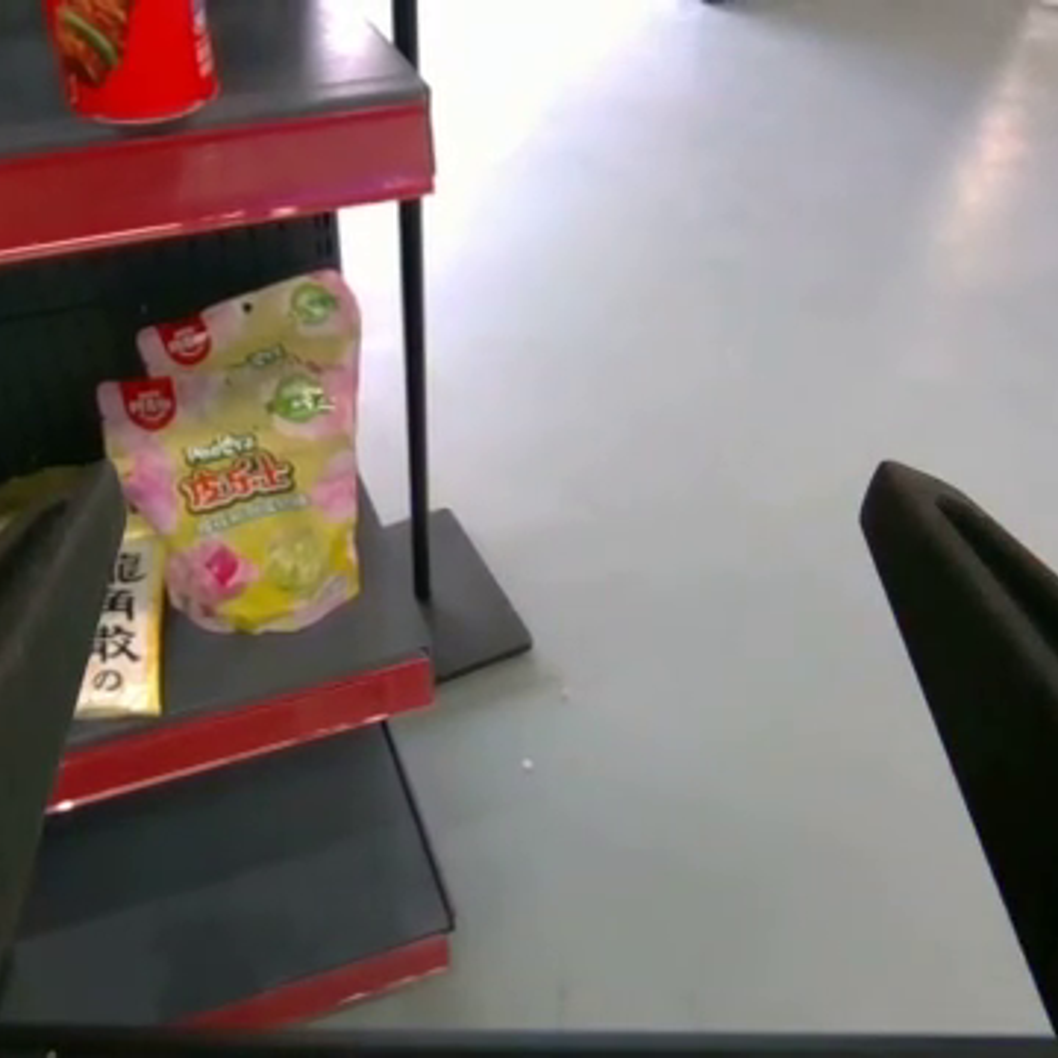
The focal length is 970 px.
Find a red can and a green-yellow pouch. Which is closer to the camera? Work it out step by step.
Red can: at (130, 45), depth ~ 39.1 cm
Green-yellow pouch: at (248, 454), depth ~ 68.0 cm
Compare the depths: 39.1 < 68.0
Answer: red can
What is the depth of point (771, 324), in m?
2.052
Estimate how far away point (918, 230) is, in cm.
231.4
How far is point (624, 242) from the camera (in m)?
2.291
